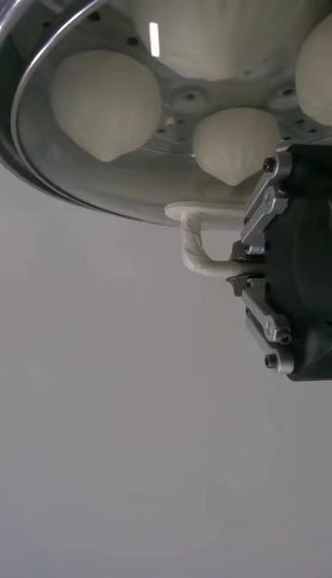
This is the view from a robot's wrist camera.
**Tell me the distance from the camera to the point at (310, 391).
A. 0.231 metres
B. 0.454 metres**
B

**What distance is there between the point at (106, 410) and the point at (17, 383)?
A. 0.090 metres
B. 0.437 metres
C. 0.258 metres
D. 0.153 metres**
D

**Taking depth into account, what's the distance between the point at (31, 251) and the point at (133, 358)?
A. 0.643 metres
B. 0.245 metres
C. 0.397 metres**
B

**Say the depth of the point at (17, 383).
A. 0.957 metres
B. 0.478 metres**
B

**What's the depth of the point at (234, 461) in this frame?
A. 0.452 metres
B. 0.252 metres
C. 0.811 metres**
A

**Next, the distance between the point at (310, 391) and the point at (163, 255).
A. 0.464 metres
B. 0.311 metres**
B

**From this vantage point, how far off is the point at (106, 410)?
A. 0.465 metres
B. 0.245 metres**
A

